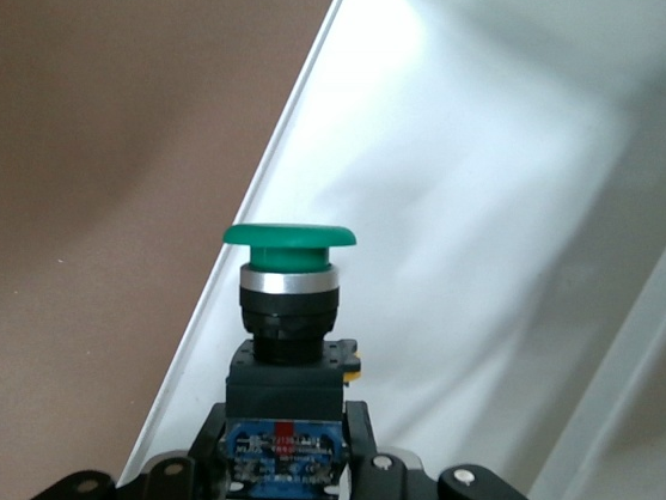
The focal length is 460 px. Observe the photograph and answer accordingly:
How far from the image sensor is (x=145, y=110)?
0.263 m

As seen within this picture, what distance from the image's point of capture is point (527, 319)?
0.277m

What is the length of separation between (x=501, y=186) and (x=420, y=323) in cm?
9.2

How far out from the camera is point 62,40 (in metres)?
0.257

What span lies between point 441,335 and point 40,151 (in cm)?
26.2

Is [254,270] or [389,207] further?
[389,207]

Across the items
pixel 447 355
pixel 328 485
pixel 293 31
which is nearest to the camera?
pixel 328 485

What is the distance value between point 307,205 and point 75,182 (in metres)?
0.138

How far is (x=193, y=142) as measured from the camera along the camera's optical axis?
266 millimetres

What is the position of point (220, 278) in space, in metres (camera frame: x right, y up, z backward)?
(-0.068, -0.017, -0.277)

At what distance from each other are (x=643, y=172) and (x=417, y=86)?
0.138 meters

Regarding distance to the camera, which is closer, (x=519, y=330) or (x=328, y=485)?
(x=328, y=485)

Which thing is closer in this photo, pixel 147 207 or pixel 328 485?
pixel 328 485

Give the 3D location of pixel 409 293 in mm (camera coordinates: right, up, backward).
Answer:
(45, -26, -274)

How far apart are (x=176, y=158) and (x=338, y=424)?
0.196 m

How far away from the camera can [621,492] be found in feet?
0.936

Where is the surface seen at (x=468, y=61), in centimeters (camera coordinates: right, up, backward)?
(7.6, 10.6, -26.2)

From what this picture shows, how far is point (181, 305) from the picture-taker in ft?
0.916

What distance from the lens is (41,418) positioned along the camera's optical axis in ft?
0.953

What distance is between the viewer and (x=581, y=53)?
26.2 cm

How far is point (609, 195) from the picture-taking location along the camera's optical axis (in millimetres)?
268

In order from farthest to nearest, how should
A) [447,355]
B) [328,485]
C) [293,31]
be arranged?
1. [447,355]
2. [293,31]
3. [328,485]
